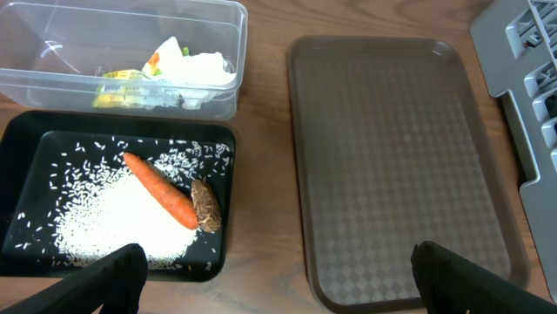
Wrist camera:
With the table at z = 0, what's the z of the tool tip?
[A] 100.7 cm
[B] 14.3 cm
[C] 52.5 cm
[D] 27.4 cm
D
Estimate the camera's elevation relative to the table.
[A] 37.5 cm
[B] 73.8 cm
A
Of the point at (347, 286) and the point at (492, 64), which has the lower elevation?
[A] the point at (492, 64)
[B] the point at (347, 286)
B
